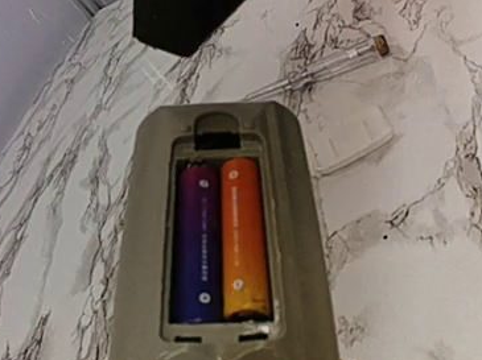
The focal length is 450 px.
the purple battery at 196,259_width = 0.4 inches
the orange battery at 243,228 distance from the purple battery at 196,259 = 0.5 inches
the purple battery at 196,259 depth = 3.8 inches
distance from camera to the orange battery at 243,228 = 3.9 inches
